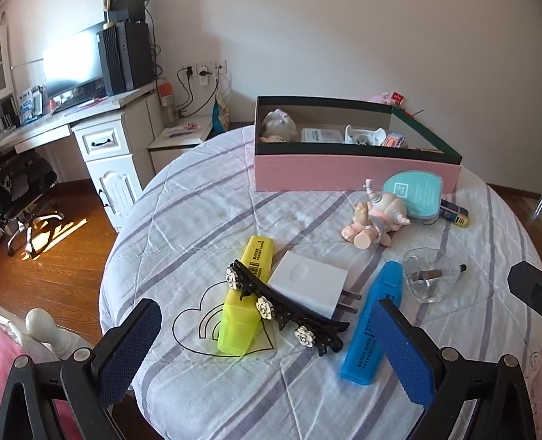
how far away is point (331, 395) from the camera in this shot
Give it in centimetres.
Around 12.1 cm.
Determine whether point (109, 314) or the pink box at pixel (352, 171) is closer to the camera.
Point (109, 314).
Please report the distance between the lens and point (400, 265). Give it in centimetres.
Around 18.3 cm.
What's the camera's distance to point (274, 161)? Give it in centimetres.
Around 26.8 cm.
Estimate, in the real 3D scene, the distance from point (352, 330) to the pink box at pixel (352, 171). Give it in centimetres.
Around 18.4 cm.
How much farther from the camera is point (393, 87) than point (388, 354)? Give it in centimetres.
Around 118.9 cm.
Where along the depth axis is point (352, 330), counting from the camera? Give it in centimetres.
Around 15.5 cm.
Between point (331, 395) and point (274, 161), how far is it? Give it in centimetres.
Around 22.5 cm.
